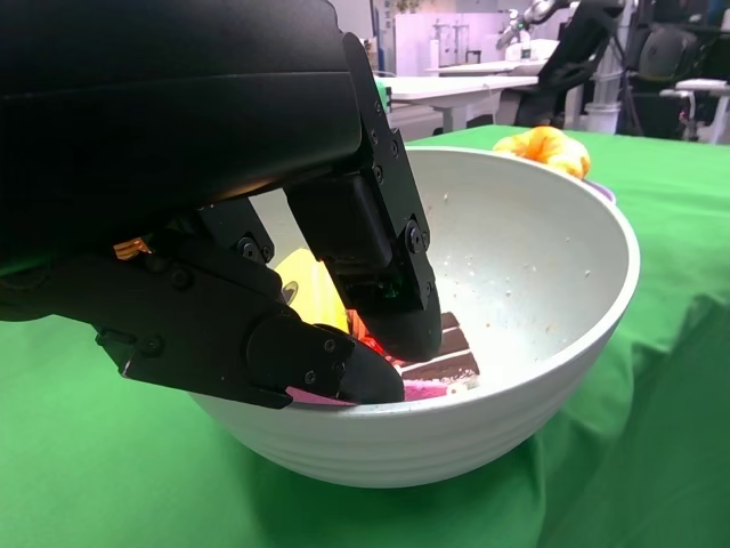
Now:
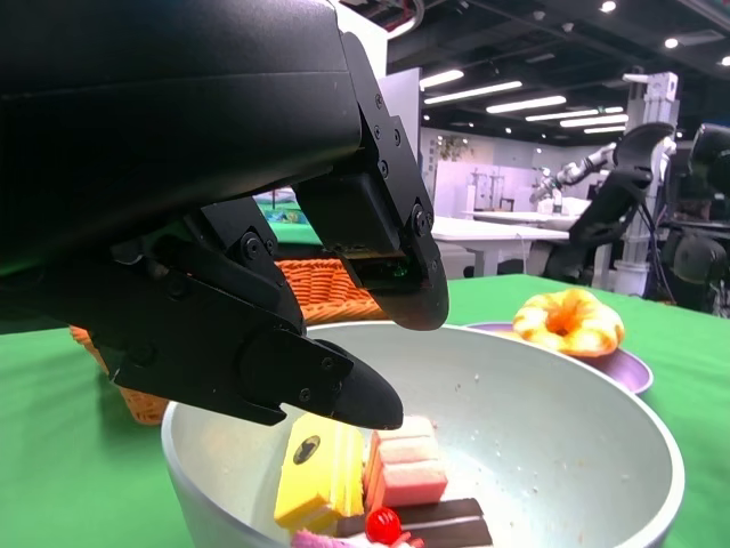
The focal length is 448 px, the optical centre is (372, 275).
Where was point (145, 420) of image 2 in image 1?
hidden
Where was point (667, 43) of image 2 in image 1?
out of view
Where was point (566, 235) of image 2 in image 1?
[535, 80]
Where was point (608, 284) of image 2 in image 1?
[579, 129]
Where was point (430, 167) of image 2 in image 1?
[388, 23]
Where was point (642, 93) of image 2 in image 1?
out of view
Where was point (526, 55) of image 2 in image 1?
out of view
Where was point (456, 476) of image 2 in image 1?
hidden
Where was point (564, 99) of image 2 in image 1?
out of view
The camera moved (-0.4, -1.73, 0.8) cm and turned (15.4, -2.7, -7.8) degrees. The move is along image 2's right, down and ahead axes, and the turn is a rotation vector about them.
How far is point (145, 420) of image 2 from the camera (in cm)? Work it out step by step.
In image 1: hidden, so can't triangulate
Depth by eye: about 32.8 cm
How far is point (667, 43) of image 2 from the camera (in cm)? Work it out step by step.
In image 1: out of view, so can't triangulate
Depth by eye: about 432.0 cm
